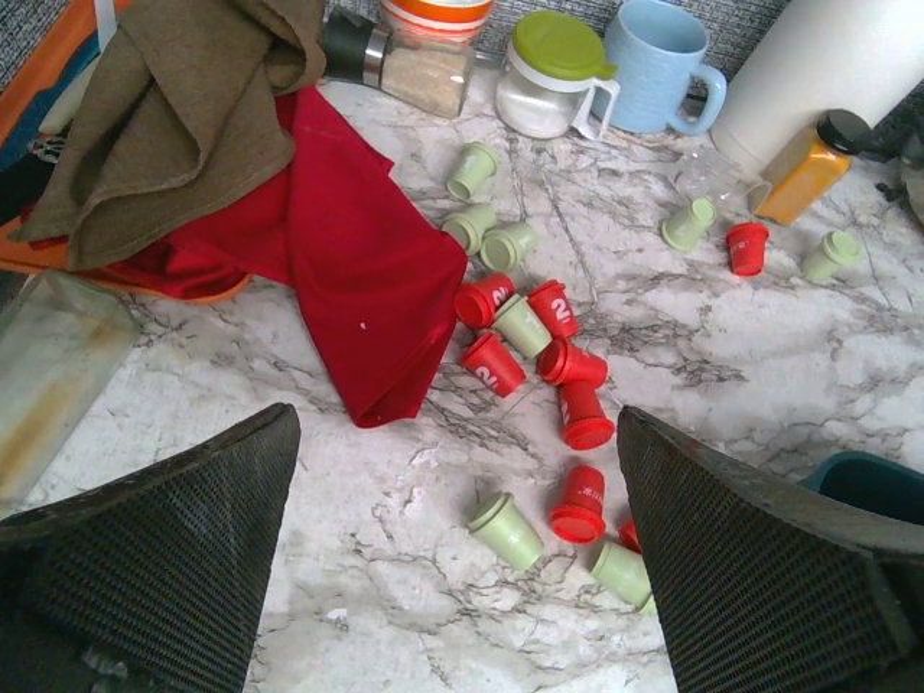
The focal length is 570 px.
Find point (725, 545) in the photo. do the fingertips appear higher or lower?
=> Higher.
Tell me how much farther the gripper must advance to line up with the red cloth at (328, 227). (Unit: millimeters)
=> 247 mm.
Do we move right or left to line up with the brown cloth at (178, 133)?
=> Left.
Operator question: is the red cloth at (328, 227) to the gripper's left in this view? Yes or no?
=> Yes.
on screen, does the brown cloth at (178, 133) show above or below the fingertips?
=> Above.
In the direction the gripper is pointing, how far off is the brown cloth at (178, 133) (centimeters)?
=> 29.2 cm.
